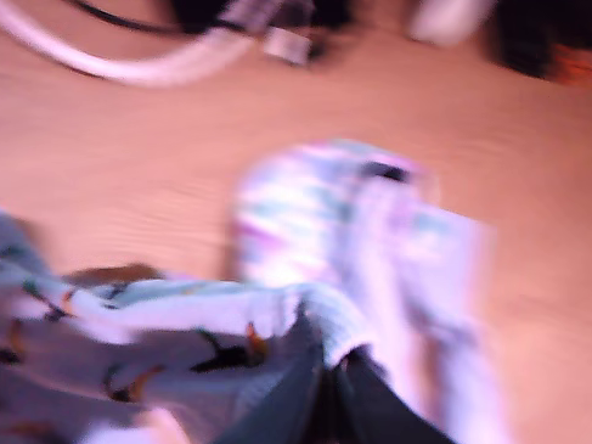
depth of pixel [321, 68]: 48.1 cm
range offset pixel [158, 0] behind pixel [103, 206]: 7.1 cm
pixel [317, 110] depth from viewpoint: 46.1 cm
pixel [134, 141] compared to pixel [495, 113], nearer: pixel [134, 141]
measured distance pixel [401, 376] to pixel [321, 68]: 26.6 cm
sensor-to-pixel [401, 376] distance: 38.0 cm
